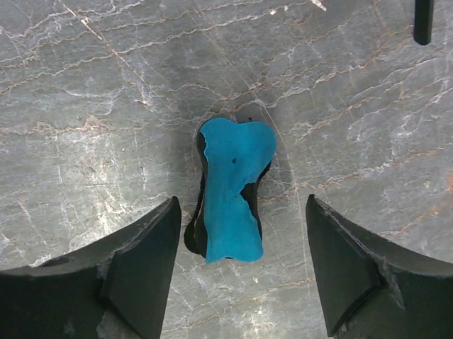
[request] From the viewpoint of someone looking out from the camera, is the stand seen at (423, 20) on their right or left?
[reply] right
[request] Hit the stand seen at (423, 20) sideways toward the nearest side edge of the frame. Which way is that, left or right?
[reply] right
